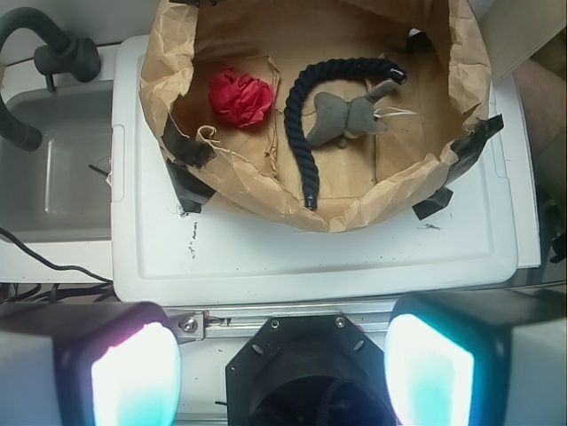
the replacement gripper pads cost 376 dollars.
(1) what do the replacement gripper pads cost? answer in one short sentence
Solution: the replacement gripper pads cost 376 dollars.
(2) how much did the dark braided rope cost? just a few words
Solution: can't tell from the photo
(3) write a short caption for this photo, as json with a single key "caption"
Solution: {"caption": "a robot gripper over a white surface beside a sink, near a brown paper container holding a few small items"}
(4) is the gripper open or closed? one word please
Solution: open
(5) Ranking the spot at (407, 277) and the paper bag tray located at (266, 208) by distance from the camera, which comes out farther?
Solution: The spot at (407, 277).
